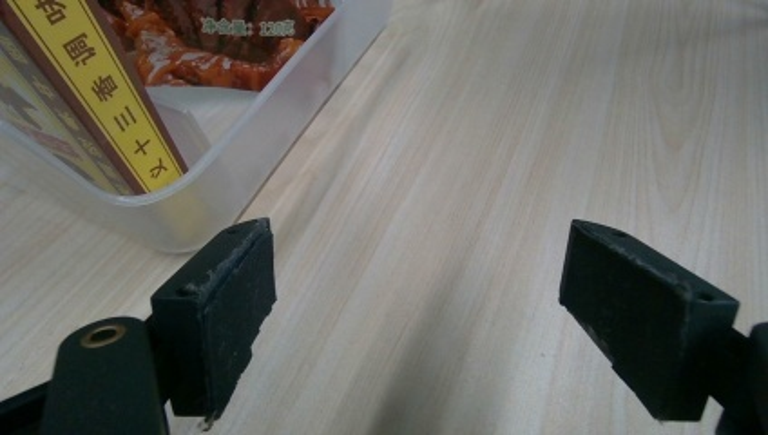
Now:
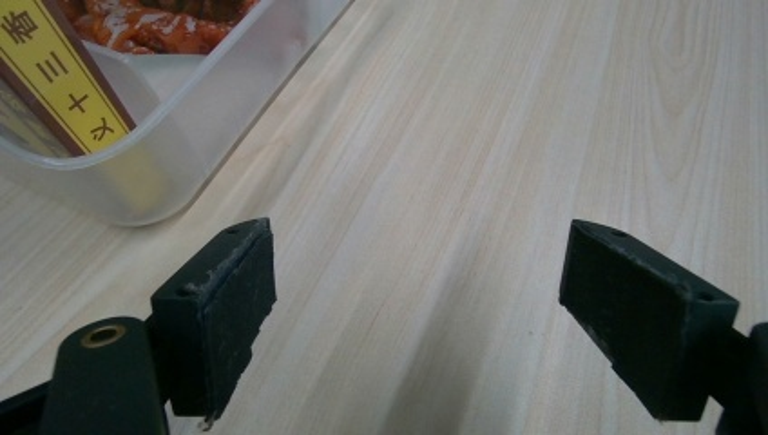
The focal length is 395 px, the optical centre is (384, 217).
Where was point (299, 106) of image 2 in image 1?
[325, 140]
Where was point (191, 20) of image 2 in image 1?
[227, 60]
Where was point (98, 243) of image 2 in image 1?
[145, 268]
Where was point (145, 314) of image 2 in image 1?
hidden
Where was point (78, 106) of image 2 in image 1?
[142, 149]
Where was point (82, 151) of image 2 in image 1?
[143, 189]
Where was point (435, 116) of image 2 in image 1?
[450, 151]
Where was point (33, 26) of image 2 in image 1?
[114, 86]
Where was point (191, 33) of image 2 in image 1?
[225, 70]
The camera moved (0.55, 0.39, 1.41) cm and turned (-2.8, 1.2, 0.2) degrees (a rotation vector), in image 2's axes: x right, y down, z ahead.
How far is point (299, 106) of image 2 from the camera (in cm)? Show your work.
Same point in image 1: (325, 140)
Lens distortion: small
Corrected for the turn = (325, 140) rotated by (2.8, -1.2, -0.2) degrees = (316, 120)
Shift in x = 316 − 299 = 17 px
Pixels from centre = 316 − 384 = -68 px
Depth = (focal length × move right − pixels from centre × move ahead) / shift = (395 × 0.55 − (-68) × 1.41) / 17 = (217.25 − (-95.88)) / 17 = 313.13 / 17 = 18.4 cm
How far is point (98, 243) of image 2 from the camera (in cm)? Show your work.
Same point in image 1: (145, 268)
Lens distortion: small
Corrected for the turn = (145, 268) rotated by (2.8, -1.2, -0.2) degrees = (135, 250)
Shift in x = 135 − 98 = 37 px
Pixels from centre = 135 − 384 = -249 px
Depth = (focal length × move right − pixels from centre × move ahead) / shift = (395 × 0.55 − (-249) × 1.41) / 37 = (217.25 − (-351.09)) / 37 = 568.34 / 37 = 15.4 cm
